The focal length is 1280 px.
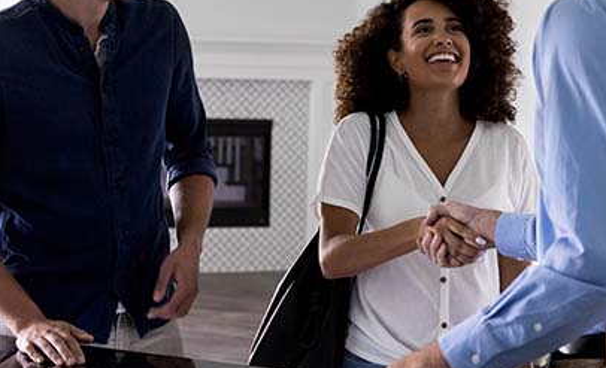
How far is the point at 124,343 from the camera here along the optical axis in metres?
2.51

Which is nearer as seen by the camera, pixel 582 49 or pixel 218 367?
pixel 582 49

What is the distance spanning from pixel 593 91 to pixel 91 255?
122 cm

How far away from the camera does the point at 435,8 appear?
8.71 ft

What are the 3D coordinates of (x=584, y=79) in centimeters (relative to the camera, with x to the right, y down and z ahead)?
(32, -12, 146)

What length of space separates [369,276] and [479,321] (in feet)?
3.11

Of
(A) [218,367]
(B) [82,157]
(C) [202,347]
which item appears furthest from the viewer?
(C) [202,347]

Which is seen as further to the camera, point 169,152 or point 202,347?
point 202,347

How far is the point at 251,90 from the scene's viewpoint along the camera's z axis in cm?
815

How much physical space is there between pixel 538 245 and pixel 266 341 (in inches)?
37.9

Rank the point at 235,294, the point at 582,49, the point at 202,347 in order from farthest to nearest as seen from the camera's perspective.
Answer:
the point at 235,294 > the point at 202,347 > the point at 582,49

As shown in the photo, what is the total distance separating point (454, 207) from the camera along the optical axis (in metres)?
2.13

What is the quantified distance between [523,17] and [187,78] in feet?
18.4

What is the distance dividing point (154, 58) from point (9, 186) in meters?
0.39

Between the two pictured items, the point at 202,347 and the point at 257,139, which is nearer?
the point at 202,347

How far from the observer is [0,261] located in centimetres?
225

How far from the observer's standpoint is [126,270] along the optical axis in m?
2.44

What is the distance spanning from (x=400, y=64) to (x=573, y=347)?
3.50 feet

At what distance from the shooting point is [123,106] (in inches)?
96.9

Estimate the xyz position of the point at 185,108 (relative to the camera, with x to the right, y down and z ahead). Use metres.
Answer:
(-0.25, -0.16, 2.69)

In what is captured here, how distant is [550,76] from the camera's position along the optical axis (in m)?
1.51

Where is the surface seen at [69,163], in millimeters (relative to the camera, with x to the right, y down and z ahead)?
(-437, -39, 2382)

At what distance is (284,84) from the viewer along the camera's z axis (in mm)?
8223
